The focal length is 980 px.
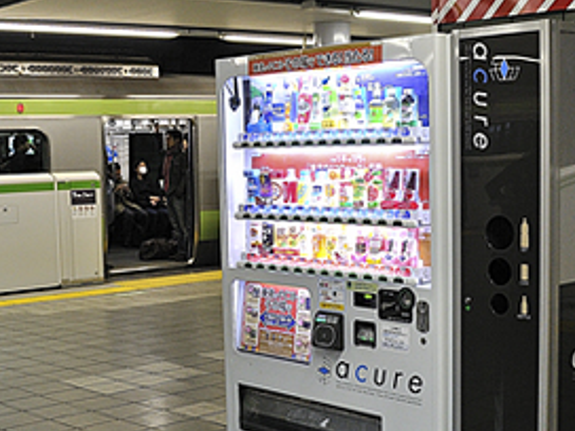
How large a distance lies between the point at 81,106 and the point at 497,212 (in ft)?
31.9

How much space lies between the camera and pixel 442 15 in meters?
4.83

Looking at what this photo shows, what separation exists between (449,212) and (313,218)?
729 millimetres

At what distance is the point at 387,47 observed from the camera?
4058mm

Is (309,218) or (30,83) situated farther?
(30,83)

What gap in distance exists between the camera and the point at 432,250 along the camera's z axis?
3996mm

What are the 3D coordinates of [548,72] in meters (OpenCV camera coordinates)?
(0.97, -0.53, 3.67)

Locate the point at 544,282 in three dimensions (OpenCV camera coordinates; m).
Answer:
(0.98, 0.25, 3.74)

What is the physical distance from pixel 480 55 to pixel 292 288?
142 centimetres

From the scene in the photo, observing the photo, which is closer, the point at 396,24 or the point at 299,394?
the point at 299,394

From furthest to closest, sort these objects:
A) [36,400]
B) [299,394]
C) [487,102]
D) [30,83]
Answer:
[30,83], [36,400], [299,394], [487,102]

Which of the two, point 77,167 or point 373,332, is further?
point 77,167

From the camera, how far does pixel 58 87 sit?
493 inches

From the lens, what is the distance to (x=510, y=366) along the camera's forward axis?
3863 mm

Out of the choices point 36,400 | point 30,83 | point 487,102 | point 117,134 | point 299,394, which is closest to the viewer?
point 487,102

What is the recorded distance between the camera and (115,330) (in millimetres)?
9788

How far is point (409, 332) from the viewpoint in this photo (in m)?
4.10

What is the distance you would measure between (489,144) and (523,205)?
0.91 ft

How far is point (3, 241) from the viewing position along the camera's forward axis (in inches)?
470

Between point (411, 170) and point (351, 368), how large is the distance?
929 mm

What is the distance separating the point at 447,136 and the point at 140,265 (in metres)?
11.3

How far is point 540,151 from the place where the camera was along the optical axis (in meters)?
3.71

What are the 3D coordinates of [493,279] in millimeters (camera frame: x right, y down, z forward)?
(819, 257, 3892)
